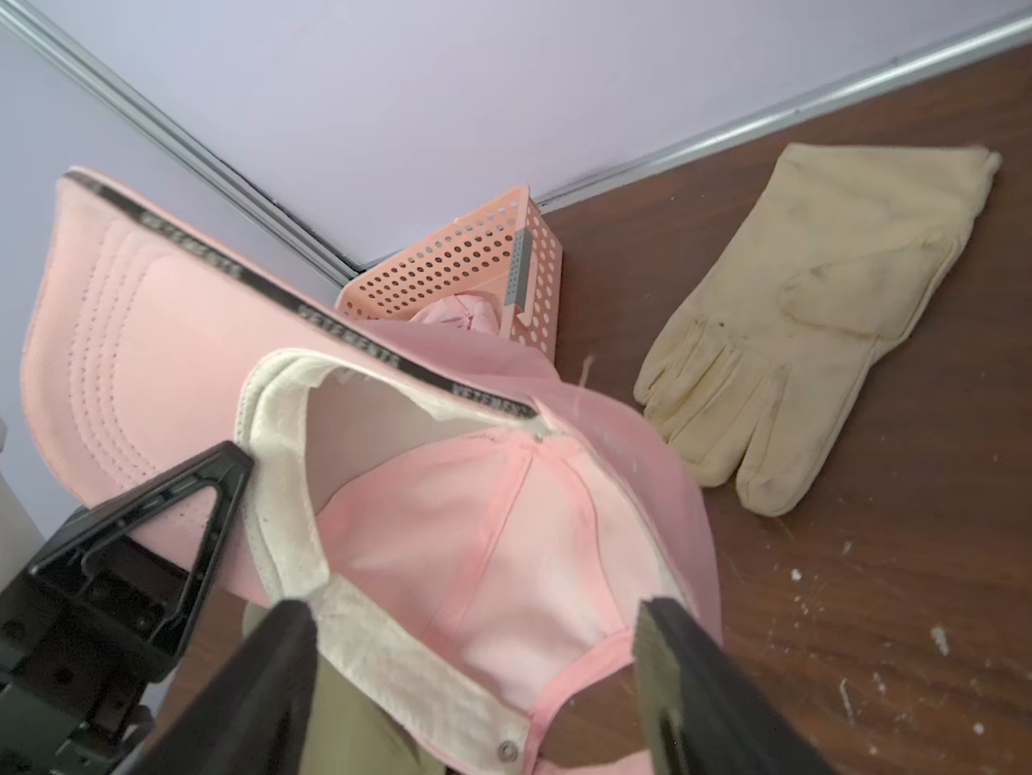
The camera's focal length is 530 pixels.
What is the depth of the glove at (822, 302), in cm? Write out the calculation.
Physical span ≈ 12.5 cm
Edge pixels: (729, 241), (894, 349)
Span in pixels = √((894 - 729)² + (349 - 241)²) = 197 px
Depth = focal length · physical span / span in pixels = 530 · 12.5 / 197 = 33.6 cm
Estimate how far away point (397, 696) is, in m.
0.229
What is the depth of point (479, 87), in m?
0.541
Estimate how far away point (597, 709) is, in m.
0.308
